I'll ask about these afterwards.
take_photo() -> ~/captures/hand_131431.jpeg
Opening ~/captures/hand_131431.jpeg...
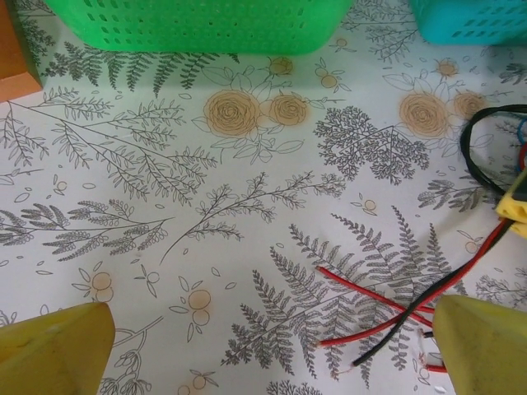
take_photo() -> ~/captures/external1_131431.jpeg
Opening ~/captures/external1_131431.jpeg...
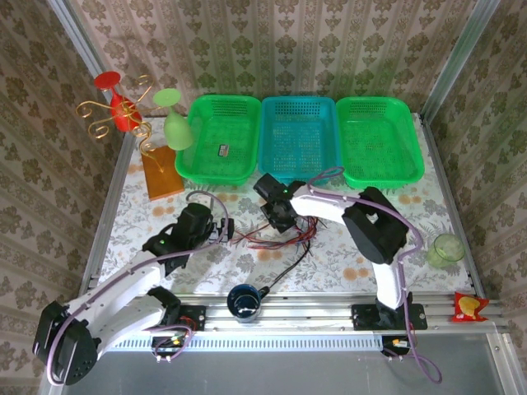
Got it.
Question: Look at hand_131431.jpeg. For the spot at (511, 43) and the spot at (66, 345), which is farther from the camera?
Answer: spot at (511, 43)

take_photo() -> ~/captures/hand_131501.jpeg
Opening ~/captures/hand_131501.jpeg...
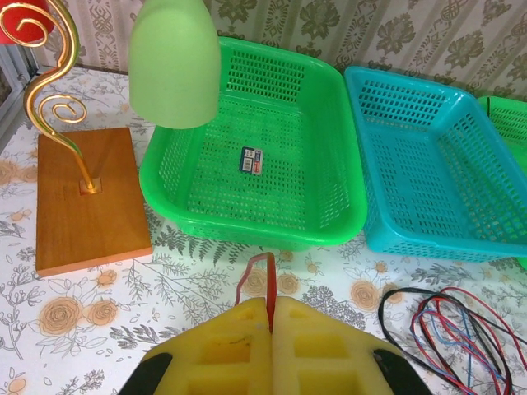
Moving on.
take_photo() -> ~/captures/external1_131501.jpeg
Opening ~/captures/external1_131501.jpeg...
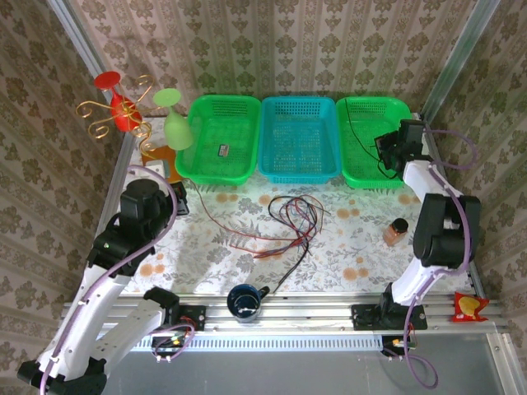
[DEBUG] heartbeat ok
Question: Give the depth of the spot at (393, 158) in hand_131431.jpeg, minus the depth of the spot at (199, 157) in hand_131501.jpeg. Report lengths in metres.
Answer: -0.269

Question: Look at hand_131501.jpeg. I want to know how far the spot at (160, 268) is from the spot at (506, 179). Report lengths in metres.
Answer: 0.525

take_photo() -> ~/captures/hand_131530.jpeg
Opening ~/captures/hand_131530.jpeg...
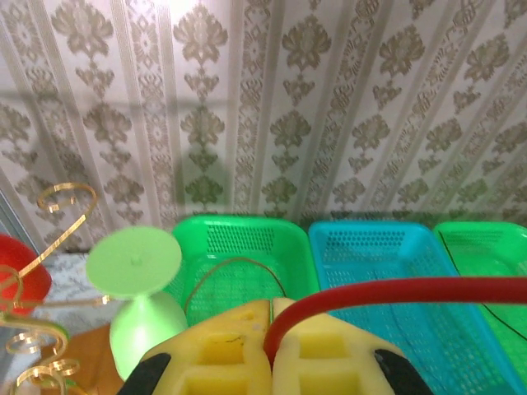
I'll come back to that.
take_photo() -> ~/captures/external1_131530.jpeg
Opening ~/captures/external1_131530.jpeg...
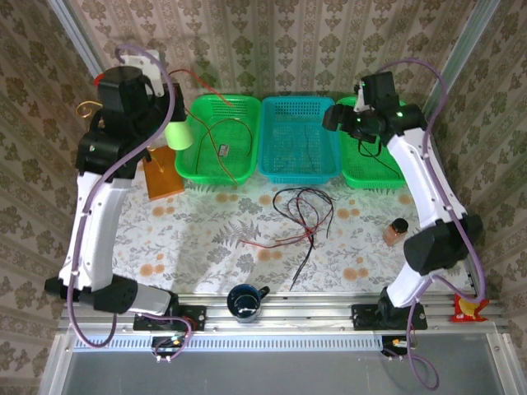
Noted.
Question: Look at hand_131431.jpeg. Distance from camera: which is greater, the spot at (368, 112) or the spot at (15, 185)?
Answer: spot at (368, 112)

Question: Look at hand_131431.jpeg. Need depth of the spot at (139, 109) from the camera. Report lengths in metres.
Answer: 0.225

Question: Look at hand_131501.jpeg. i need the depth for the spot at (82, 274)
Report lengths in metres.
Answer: 0.364

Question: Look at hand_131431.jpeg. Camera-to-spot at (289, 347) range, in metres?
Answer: 0.184

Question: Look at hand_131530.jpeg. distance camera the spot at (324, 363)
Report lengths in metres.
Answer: 0.060

